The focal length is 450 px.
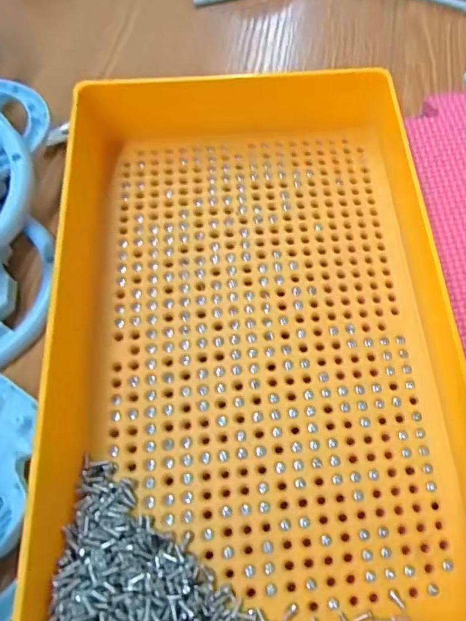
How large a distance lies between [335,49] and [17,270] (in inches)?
9.62

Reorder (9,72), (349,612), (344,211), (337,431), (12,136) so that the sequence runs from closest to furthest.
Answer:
(349,612)
(337,431)
(344,211)
(12,136)
(9,72)

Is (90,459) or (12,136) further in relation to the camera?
(12,136)

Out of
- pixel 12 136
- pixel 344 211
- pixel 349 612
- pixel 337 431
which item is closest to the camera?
pixel 349 612

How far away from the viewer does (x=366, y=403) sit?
0.170m

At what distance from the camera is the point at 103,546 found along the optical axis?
0.493 feet

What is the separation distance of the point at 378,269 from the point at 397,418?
2.83 inches

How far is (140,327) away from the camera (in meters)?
0.205

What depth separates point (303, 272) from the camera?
20.7 cm

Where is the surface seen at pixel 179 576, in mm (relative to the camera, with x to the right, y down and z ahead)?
(-17, 92, 146)

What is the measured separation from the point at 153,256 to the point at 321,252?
0.077 metres

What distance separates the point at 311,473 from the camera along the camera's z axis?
15.9 centimetres

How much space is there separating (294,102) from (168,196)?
0.078 metres

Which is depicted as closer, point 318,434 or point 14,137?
point 318,434

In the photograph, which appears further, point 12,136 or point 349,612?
point 12,136

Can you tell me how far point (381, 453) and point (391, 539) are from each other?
3.2cm

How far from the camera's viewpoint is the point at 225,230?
22.6cm

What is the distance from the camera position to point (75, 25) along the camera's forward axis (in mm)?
378

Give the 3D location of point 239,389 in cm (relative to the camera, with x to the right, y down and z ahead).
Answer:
(0.5, 3.4, 18.2)

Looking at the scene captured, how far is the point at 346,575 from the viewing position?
0.139m

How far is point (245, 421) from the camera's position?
174 millimetres

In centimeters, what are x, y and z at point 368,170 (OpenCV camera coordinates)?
(7.3, -6.9, 23.5)

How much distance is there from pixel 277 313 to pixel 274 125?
11.0 cm
